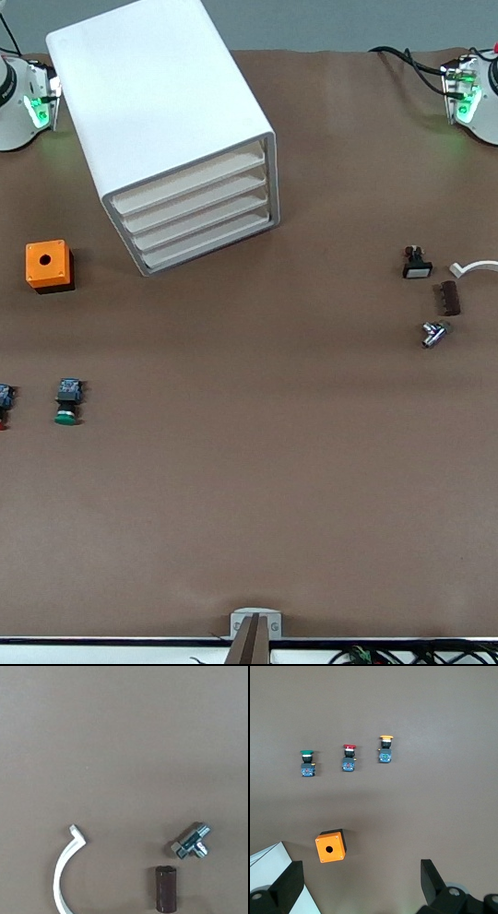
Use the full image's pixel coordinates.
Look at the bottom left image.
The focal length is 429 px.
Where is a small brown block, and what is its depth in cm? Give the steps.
Location: (165, 891)
Edges: (165, 865), (165, 912)
Span in pixels = 912 - 865 = 47 px
Real span ≈ 6.5 cm
Depth = focal length · real span / span in pixels = 429 · 6.5 / 47 = 59.3 cm
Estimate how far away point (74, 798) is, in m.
0.595
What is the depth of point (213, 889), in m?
0.624
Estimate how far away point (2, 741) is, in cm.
58.0
